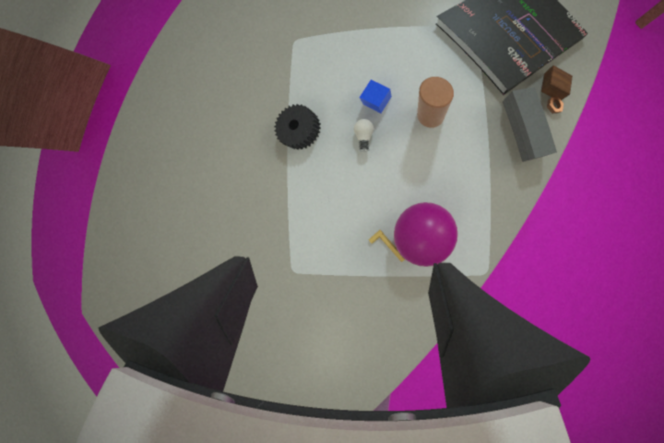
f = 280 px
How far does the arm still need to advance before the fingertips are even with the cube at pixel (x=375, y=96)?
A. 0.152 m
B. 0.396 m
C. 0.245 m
C
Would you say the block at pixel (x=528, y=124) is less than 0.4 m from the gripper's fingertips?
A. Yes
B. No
A
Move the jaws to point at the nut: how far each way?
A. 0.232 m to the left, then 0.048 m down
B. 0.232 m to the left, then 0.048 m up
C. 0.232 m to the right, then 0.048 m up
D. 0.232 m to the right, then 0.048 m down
C
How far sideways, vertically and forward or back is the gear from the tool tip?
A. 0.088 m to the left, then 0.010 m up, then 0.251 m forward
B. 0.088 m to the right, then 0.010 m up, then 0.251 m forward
A
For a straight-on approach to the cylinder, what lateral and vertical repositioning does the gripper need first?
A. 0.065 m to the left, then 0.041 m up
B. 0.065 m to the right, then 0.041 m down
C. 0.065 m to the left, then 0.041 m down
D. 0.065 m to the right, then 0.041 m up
D
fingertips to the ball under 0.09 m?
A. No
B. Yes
A
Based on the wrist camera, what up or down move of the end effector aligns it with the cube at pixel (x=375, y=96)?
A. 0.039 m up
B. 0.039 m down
A
